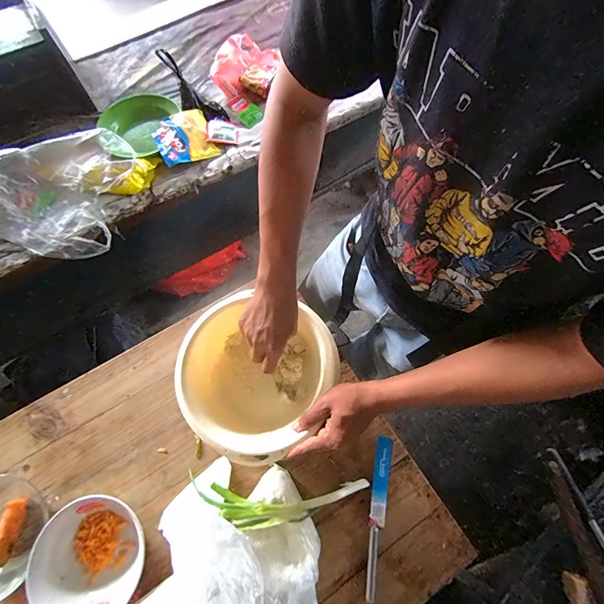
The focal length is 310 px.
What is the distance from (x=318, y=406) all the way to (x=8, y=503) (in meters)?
0.52

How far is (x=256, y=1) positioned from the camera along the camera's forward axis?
1.02 metres

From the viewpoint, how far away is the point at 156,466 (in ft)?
1.77

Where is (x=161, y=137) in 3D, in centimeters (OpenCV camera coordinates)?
(-34.1, -39.9, 76.5)

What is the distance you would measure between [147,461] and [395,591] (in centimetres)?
44.3

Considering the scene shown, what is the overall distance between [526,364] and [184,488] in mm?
532

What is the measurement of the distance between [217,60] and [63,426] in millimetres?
938

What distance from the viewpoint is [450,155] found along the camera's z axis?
0.23 meters

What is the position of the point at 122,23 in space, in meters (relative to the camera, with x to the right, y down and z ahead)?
(-0.651, -1.008, 1.138)

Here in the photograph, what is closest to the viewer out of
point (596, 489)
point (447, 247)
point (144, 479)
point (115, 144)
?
point (447, 247)

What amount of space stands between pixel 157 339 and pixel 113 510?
0.28 m

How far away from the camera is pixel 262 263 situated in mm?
444

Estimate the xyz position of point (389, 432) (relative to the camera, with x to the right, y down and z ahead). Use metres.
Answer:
(0.154, 0.230, 0.556)

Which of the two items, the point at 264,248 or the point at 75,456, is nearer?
the point at 264,248

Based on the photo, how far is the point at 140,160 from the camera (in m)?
0.73

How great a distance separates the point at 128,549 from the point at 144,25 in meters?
1.55

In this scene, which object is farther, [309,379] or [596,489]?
[596,489]

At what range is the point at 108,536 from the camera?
491 mm

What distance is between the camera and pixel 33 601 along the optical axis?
0.44m

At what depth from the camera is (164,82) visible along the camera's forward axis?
0.90m

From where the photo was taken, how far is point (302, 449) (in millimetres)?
445

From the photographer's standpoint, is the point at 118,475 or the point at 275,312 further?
the point at 118,475

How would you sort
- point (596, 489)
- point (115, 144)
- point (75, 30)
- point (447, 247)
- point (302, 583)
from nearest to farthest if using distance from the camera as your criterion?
point (447, 247) < point (302, 583) < point (115, 144) < point (596, 489) < point (75, 30)
